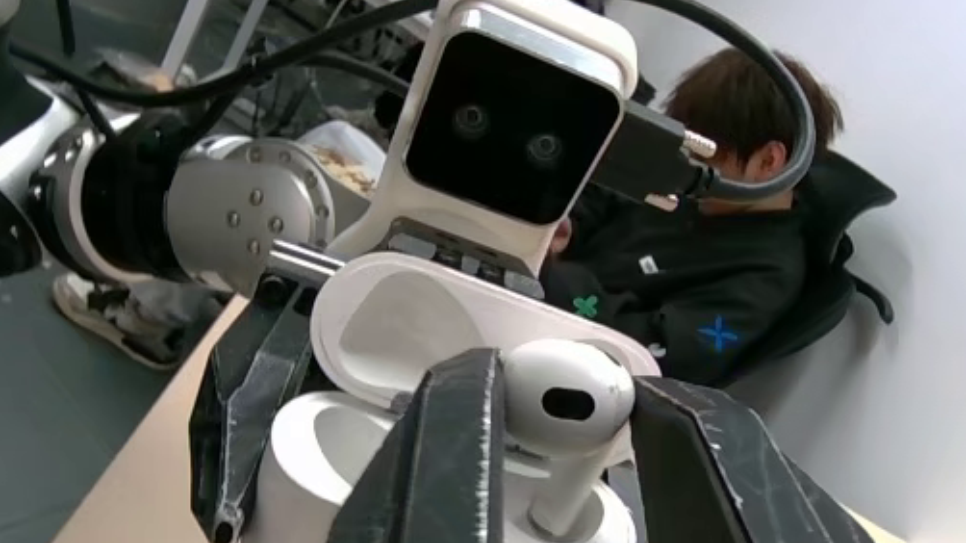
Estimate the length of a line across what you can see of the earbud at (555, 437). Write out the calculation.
Physical size ≈ 1.5 cm
Edge pixels: (517, 440), (621, 432)
Apparent size = √((621 − 517)² + (440 − 432)²) = 104 px
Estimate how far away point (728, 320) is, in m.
1.091
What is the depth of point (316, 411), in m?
0.107
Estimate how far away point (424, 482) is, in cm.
6.7
